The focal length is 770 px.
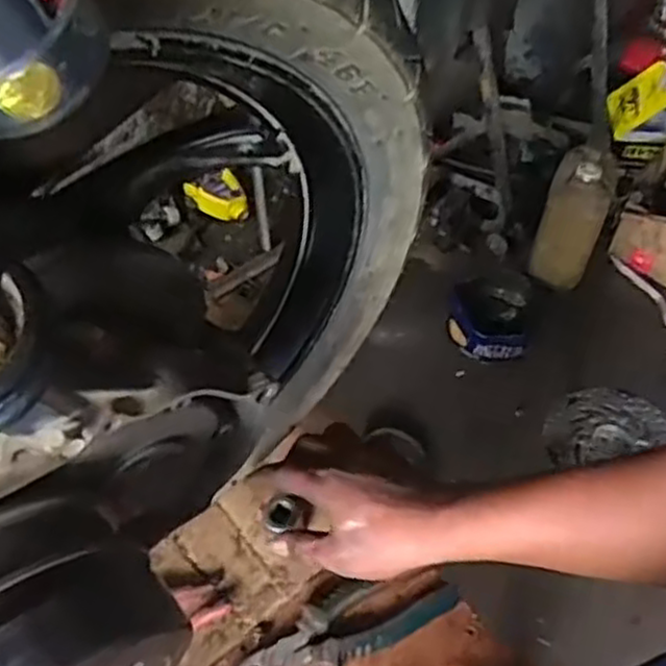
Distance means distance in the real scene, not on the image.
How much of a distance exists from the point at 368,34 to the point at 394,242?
0.174 meters

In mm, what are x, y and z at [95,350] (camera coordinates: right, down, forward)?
(-97, 7, 318)

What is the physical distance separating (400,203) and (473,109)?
1450 millimetres

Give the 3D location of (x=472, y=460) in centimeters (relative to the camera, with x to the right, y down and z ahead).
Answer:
(27.9, 25.4, 152.2)

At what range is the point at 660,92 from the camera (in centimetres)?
169.3

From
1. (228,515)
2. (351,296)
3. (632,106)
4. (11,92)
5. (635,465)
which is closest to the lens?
(11,92)

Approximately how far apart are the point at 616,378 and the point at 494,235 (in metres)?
0.402

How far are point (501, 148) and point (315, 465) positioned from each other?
51.37 inches

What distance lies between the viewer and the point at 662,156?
1.793 m

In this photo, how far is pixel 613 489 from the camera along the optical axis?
1.462 feet

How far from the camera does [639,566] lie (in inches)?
17.38

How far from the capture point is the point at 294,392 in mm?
568

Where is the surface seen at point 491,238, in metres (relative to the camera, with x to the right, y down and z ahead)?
(0.345, -0.206, 1.676)

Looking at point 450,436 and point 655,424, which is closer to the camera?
point 655,424

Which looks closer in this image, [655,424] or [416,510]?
[416,510]

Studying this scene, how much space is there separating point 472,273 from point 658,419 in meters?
0.685

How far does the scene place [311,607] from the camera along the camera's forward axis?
0.552 m

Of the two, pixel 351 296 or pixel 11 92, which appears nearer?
pixel 11 92

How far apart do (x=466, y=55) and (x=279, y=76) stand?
4.690 ft

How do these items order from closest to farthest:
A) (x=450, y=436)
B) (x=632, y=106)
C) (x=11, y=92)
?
1. (x=11, y=92)
2. (x=450, y=436)
3. (x=632, y=106)

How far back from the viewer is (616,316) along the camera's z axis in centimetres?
160.3

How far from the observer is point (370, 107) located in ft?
1.229

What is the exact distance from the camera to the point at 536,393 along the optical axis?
153.1cm
